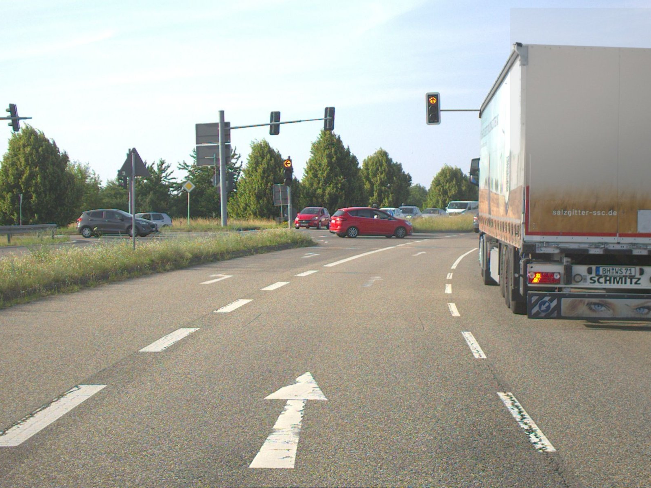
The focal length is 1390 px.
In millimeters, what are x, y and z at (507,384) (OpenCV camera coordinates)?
(1639, 1259, 12540)

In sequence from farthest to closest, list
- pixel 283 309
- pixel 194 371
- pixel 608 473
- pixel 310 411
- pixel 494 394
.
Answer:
pixel 283 309 → pixel 194 371 → pixel 494 394 → pixel 310 411 → pixel 608 473

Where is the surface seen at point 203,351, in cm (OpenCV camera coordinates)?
(-133, 116, 1518)

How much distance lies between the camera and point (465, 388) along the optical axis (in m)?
12.2

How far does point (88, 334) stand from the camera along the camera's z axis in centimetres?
1718

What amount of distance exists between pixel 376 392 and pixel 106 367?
3.07 m

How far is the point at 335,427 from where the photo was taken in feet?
32.7

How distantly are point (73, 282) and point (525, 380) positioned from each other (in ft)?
48.1

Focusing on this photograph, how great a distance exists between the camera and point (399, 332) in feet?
59.2

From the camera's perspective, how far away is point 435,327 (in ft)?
61.7

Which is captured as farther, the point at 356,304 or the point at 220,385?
the point at 356,304

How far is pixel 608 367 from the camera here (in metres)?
14.4

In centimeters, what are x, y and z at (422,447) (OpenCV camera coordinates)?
(64, 133, 923)

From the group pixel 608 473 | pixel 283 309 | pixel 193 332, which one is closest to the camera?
pixel 608 473

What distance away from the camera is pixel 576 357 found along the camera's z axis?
50.4 ft

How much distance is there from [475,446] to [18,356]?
6.62 m

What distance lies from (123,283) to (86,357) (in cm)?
1416

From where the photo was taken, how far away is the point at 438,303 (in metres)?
23.7

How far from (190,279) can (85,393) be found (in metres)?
18.8

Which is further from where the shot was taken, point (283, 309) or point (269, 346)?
point (283, 309)

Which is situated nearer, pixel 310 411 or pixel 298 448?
pixel 298 448

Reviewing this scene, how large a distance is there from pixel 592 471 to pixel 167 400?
161 inches

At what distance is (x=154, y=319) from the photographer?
1964cm
